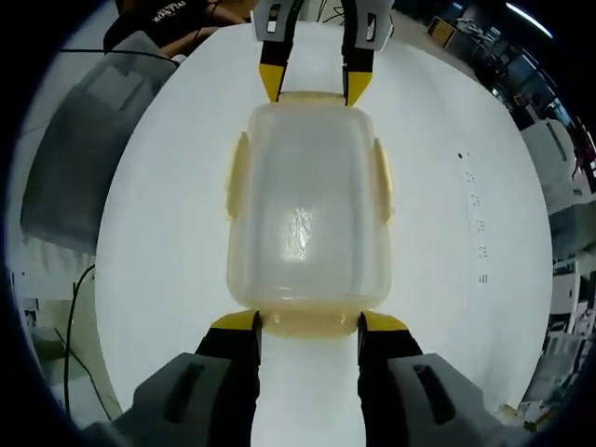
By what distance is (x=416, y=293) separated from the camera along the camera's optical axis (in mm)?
196

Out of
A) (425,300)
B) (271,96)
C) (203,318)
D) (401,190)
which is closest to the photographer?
(271,96)

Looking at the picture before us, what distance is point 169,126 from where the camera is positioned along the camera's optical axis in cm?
22.7

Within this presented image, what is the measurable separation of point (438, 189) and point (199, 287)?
0.327m

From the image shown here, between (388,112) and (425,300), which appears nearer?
(425,300)

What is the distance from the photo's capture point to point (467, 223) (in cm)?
22.4

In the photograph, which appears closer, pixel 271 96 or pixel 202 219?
pixel 271 96

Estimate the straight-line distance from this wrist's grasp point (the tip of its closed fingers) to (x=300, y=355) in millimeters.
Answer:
93

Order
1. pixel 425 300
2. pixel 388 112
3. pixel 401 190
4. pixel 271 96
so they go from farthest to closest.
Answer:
pixel 388 112 → pixel 401 190 → pixel 425 300 → pixel 271 96

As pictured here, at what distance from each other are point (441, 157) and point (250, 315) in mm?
330

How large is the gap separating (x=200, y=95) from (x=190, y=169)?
0.157 m

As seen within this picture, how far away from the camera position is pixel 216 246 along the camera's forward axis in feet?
0.635

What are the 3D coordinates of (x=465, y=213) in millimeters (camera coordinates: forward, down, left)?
(227, -19, -242)

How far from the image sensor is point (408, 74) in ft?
0.997

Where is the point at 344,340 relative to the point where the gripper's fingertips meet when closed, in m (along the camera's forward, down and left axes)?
(0.053, 0.065, -0.029)

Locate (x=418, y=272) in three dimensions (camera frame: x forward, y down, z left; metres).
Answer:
(0.202, 0.055, -0.134)

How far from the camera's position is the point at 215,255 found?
191 mm

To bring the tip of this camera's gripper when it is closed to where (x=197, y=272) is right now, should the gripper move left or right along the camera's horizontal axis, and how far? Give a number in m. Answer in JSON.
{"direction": "left", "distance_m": 0.127}

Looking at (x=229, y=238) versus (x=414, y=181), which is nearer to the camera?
(x=229, y=238)

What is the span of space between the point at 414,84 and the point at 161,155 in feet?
1.633

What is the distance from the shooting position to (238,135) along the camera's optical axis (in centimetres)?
22.6

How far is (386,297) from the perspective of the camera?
0.193 m

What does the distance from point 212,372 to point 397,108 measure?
14.89 inches

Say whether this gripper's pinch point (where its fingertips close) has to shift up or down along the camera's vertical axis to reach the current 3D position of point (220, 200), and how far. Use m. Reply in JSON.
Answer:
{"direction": "up", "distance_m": 0.084}

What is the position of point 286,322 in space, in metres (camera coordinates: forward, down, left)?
(0.111, 0.059, 0.012)

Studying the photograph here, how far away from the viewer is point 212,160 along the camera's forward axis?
0.709ft

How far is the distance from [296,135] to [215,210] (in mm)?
126
